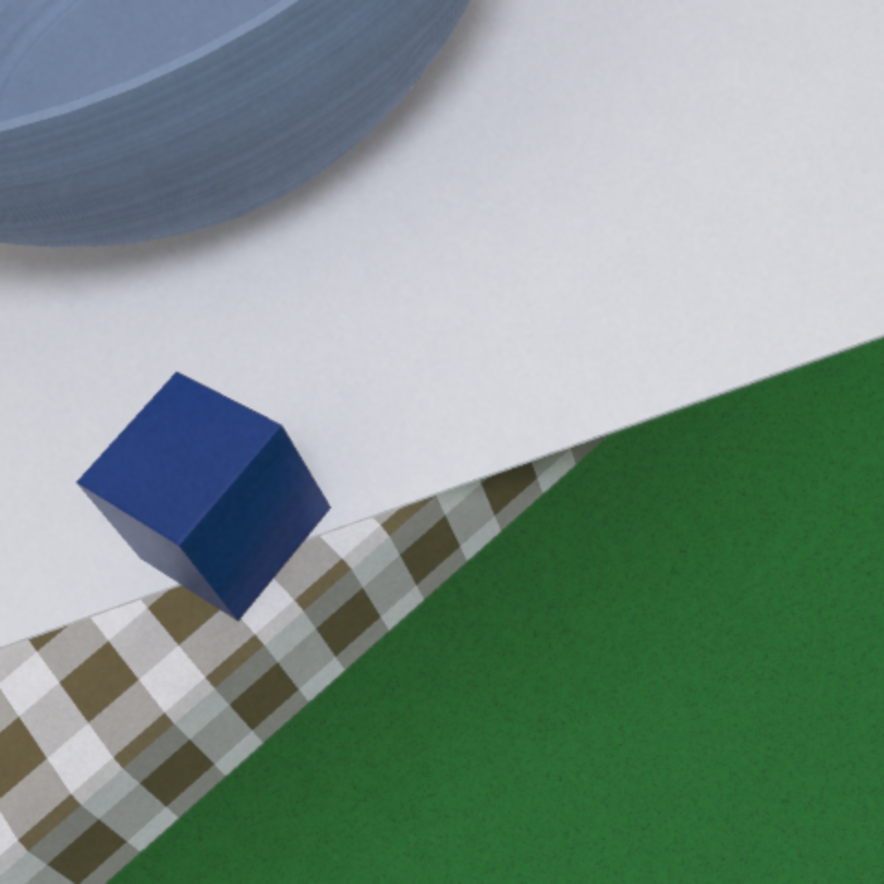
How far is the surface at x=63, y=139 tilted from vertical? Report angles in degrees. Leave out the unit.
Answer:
4
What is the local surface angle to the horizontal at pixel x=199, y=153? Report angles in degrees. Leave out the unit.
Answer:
70
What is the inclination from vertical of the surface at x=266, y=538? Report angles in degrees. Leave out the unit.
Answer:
0
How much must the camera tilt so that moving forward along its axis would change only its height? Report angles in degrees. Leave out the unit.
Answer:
39
